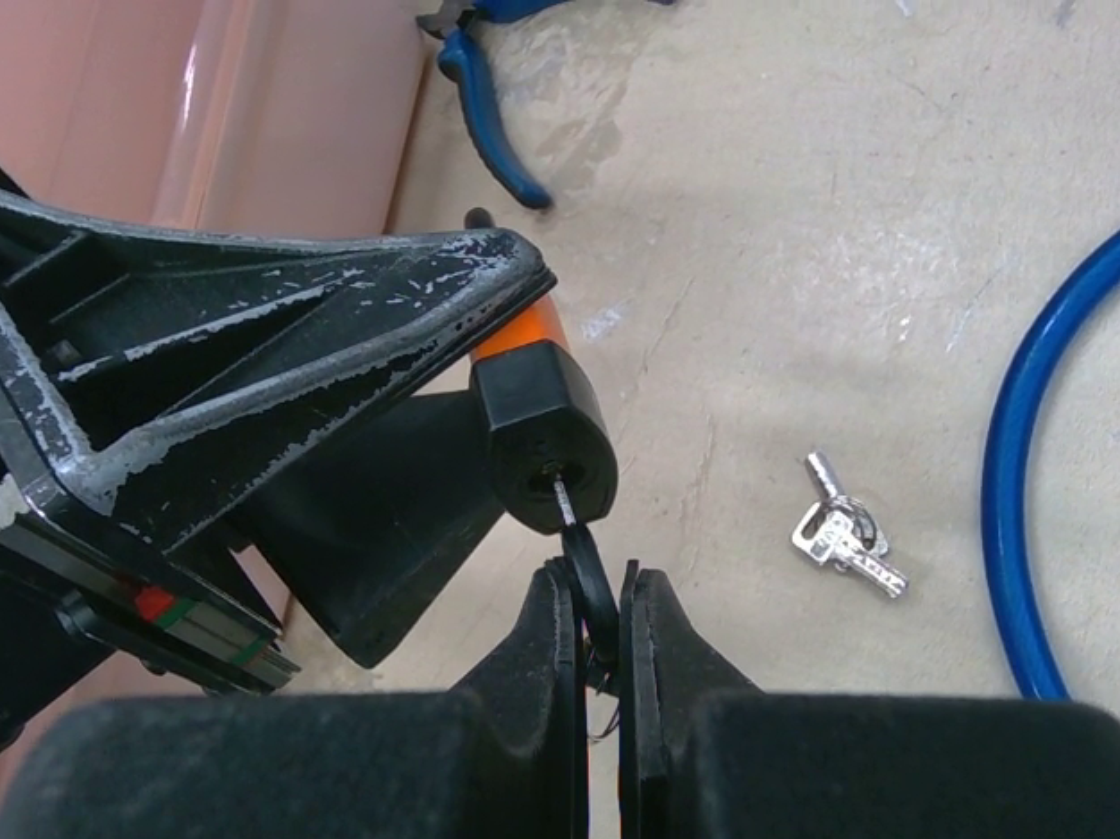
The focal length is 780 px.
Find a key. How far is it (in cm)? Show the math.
Pixel: (840, 537)
Edge pixels: (812, 558), (869, 514)
Apparent size = √((869 - 812)² + (558 - 514)²) = 72 px
Real size ≈ 2.3 cm
Depth = focal length · real size / apparent size = 780 · 2.3 / 72 = 24.9 cm
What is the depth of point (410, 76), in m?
0.404
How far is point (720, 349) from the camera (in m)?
0.294
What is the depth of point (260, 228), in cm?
33.8
